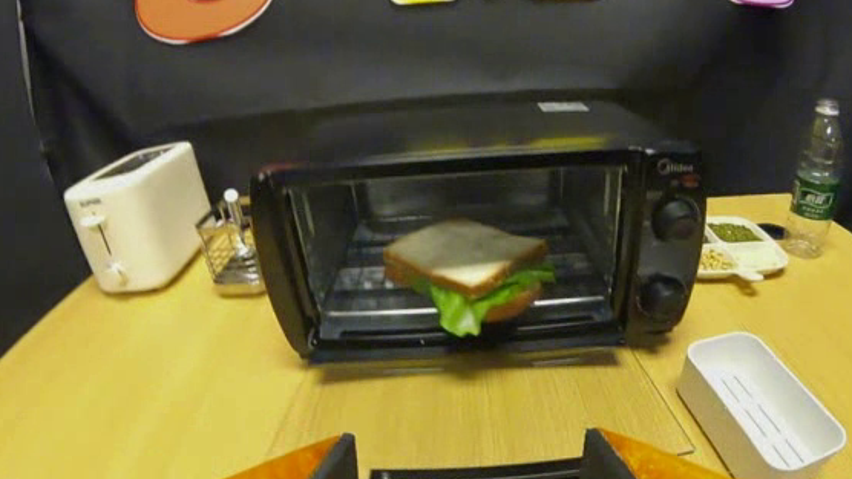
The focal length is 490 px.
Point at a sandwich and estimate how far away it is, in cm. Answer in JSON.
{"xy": [477, 267], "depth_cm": 37.5}
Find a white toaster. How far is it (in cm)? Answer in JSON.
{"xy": [137, 202], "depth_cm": 46.7}
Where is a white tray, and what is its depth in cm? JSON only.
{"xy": [757, 256], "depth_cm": 50.8}
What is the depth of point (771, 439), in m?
0.274
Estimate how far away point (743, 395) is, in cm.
32.3
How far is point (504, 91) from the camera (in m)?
0.714
